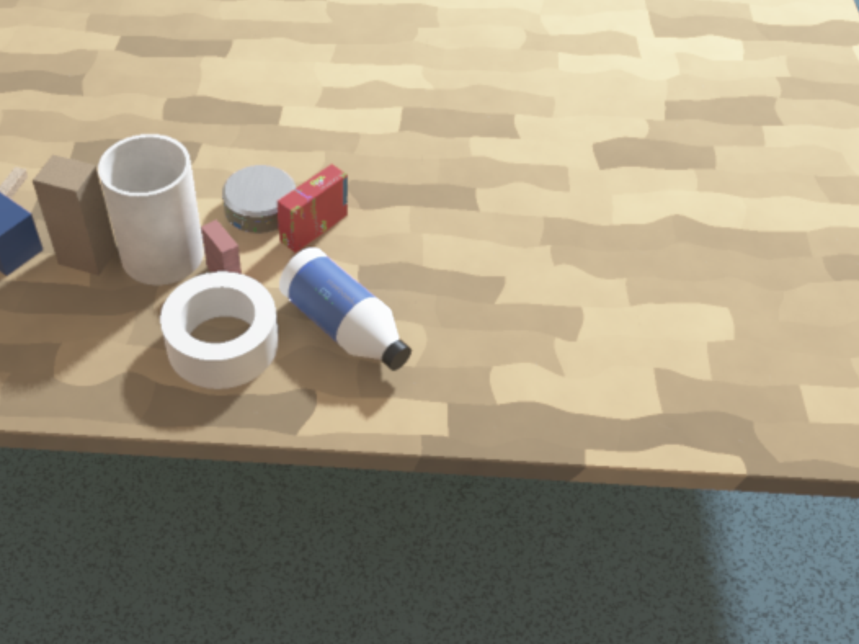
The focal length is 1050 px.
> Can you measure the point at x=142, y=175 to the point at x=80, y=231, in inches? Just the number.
3.7
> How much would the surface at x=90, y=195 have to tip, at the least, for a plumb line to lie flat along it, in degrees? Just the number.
0
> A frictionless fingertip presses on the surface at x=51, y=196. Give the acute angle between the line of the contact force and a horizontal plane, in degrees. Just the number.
0
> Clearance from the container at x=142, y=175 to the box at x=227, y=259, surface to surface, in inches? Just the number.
0.3
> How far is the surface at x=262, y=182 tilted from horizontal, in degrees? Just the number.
0
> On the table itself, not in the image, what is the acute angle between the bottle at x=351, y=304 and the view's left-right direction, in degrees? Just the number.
46
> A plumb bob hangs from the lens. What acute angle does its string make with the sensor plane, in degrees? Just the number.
50
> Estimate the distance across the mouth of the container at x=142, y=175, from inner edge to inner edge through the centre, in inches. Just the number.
3.4
